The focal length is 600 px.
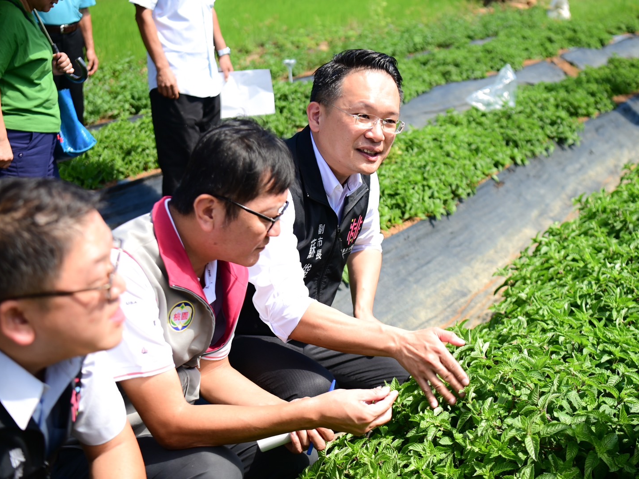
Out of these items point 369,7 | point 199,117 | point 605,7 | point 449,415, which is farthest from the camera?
point 605,7

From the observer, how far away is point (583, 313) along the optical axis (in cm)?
274

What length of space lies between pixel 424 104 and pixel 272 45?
13.1ft

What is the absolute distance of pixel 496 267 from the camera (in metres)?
4.57

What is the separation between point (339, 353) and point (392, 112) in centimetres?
109

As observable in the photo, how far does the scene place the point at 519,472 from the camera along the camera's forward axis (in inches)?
72.7

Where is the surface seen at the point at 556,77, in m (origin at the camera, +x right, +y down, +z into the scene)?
(3.53, -2.40, 8.87)

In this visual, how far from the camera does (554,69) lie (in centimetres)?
908

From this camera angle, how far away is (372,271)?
283cm

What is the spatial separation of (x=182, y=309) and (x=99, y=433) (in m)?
0.43

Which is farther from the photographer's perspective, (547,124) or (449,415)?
(547,124)

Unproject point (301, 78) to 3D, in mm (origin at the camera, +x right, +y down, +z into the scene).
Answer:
(-236, -2140, 7960)

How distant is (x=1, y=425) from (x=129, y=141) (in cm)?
414

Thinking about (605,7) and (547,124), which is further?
(605,7)

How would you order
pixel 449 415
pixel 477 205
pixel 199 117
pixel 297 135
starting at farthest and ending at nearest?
pixel 477 205, pixel 199 117, pixel 297 135, pixel 449 415

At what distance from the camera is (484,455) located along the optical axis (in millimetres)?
1981

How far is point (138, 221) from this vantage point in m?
1.82

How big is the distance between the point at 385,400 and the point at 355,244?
1106mm

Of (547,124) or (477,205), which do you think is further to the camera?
(547,124)

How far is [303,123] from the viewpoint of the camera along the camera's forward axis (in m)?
5.93

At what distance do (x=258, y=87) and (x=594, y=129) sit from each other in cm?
445

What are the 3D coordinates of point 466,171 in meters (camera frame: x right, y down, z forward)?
(1.25, -0.58, 5.08)

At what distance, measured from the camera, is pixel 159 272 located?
5.77ft
